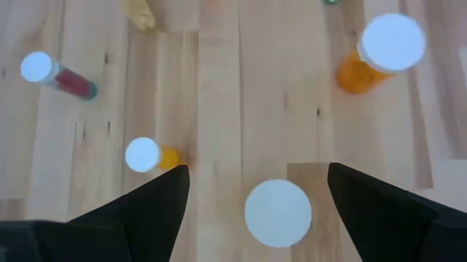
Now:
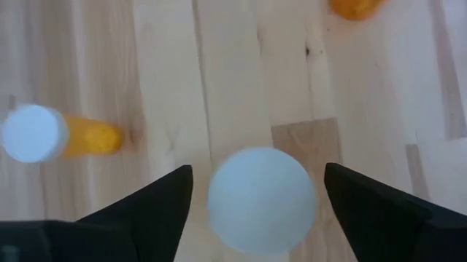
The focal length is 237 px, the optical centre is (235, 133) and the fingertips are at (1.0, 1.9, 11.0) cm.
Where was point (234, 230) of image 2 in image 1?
[261, 229]
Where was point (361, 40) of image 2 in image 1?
[358, 108]
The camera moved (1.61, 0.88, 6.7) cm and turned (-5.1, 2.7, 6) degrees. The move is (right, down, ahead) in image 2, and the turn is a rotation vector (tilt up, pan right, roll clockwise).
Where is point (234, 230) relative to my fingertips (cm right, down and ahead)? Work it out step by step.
Match in image 1: (261, 229)
Lens distortion: small
Without the rotation = (261, 229) rotated by (5.1, -2.7, -6) degrees = (258, 202)
Parallax in y = 202 − 230 = -28 px
Pixels from centre = 202 − 133 = 69 px
Depth = (focal length × move down − pixels from centre × move ahead) / parallax = (237 × 0.88 − 69 × 6.7) / (-28) = (208.56 − 462.3) / (-28) = -253.74 / (-28) = 9.1 cm
Right of the camera = (x − centre x) × depth / focal length = (234 − 235) × 9.1 / 237 = 0.0 cm
Down from the camera = (y − centre y) × depth / focal length = (230 − 133) × 9.1 / 237 = 3.7 cm
From the fingertips = (right, down, depth) − fingertips = (0.0, 3.7, 9.1) − (1.0, 1.9, 11.0) = (-1.0, 1.8, -1.9) cm
Between the fingers? maybe
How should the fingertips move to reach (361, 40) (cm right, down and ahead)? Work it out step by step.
Match in image 1: (358, 108)
Lens distortion: small
Without the rotation = (358, 108) rotated by (5.1, -2.7, -6) degrees = (342, 75)
Parallax in y = 75 − 40 = 35 px
Pixels from centre = 75 − 133 = -58 px
Depth = (focal length × move down − pixels from centre × move ahead) / parallax = (237 × 0.88 − (-58) × 6.7) / 35 = (208.56 − (-388.6)) / 35 = 597.16 / 35 = 17.1 cm
Right of the camera = (x − centre x) × depth / focal length = (361 − 235) × 17.1 / 237 = 9.1 cm
Down from the camera = (y − centre y) × depth / focal length = (40 − 133) × 17.1 / 237 = -6.7 cm
From the fingertips = (right, down, depth) − fingertips = (9.1, -6.7, 17.1) − (1.0, 1.9, 11.0) = (8.1, -8.6, 6.1) cm
Between the fingers? no
